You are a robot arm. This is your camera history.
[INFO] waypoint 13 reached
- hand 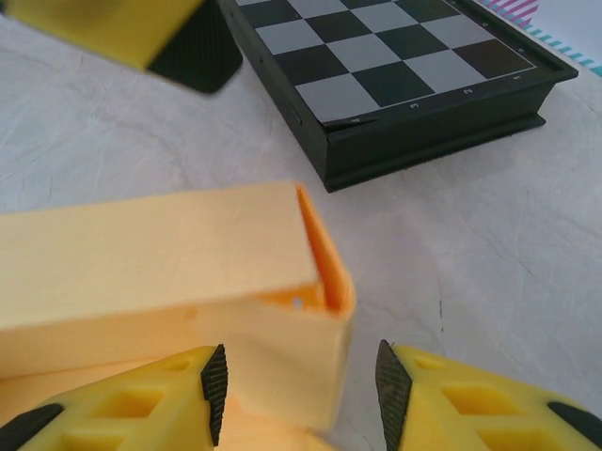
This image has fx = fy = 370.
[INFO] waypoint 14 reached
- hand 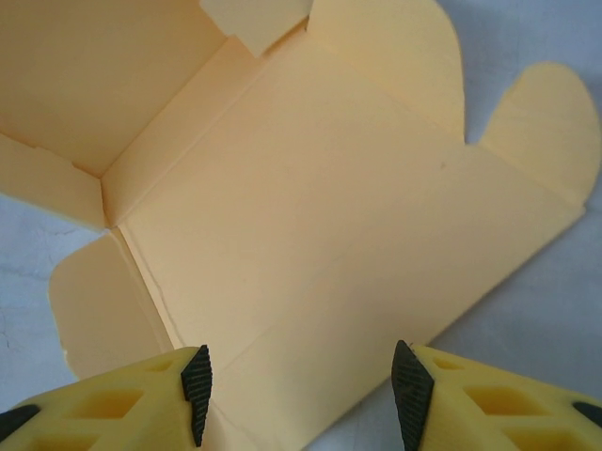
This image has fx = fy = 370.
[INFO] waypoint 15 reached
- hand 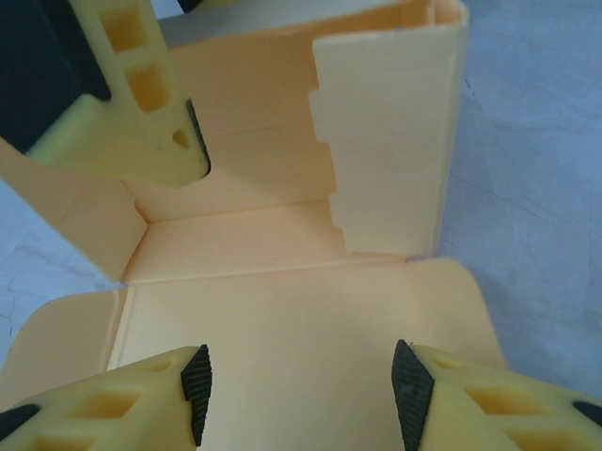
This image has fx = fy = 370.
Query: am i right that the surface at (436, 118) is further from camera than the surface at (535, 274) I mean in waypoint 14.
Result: Yes.
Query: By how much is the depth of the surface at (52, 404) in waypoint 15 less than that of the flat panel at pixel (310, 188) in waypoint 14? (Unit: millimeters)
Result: 88 millimeters.
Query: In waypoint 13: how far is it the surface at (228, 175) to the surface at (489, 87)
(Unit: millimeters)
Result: 177 millimeters.
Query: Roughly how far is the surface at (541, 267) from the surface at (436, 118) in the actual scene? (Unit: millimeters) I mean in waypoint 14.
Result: 63 millimeters.
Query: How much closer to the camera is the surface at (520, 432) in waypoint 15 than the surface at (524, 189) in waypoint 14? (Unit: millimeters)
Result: 60 millimeters.
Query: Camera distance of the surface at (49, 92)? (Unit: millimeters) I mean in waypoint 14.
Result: 171 millimeters.
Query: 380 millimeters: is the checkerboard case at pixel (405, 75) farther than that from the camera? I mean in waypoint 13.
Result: No.
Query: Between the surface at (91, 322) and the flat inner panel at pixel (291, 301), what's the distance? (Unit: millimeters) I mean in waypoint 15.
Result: 101 millimeters.
